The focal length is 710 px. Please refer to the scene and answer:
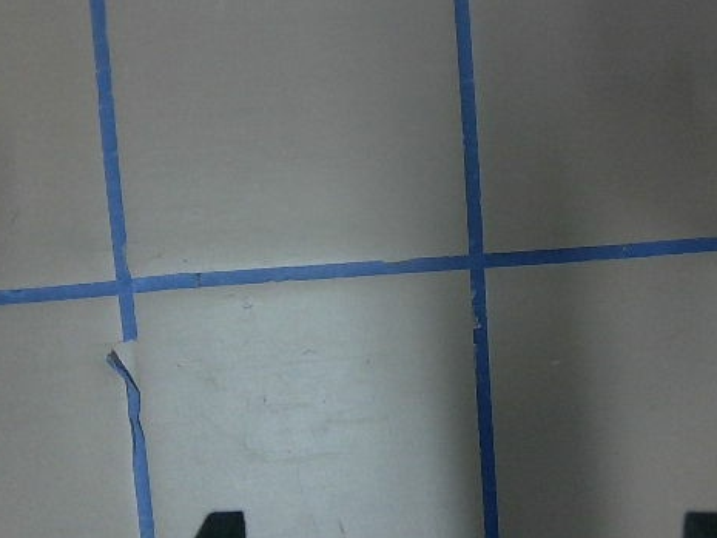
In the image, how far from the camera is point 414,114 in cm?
47.8

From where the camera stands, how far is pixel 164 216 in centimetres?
49.2

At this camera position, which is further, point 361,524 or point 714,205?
point 361,524

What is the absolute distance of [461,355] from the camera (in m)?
0.489

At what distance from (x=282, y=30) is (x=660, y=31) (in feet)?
0.827

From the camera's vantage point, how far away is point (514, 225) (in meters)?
0.480

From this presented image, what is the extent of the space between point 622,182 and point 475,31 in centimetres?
14.2

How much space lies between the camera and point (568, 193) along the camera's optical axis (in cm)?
47.6

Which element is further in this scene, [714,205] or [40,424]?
[40,424]

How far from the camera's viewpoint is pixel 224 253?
0.492 m

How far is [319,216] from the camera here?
1.597 ft

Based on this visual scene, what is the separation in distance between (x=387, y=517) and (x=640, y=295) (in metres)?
0.234

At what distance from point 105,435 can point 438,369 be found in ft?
0.772

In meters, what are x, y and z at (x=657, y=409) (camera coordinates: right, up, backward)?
(0.208, -0.098, -0.484)

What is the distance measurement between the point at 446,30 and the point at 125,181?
0.238 m

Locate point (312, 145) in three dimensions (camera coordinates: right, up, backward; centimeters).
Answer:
(-3.1, 8.3, -48.3)

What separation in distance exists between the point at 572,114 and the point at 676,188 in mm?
87

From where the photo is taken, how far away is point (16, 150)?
1.620 feet

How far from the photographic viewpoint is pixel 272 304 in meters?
0.493

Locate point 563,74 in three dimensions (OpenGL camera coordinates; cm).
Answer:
(13.7, 13.0, -47.0)
